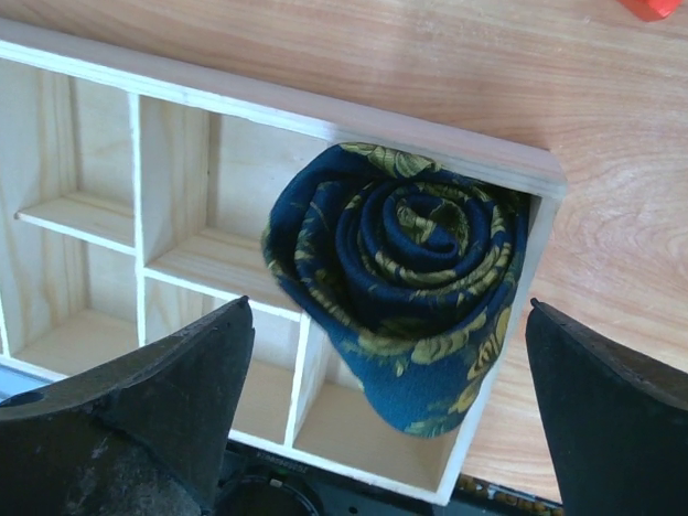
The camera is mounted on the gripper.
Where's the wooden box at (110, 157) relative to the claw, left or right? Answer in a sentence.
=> The wooden box at (110, 157) lies to the gripper's left.
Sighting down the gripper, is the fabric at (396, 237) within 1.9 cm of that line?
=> yes
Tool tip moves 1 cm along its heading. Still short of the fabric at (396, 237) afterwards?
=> yes
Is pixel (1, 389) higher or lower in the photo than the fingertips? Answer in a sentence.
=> Pixel (1, 389) is lower in the photo.
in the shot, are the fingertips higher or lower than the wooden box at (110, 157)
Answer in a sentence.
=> The fingertips are lower in the shot.
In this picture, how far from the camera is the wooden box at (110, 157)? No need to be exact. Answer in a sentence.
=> The distance from the camera to the wooden box at (110, 157) comes out to 24 cm.
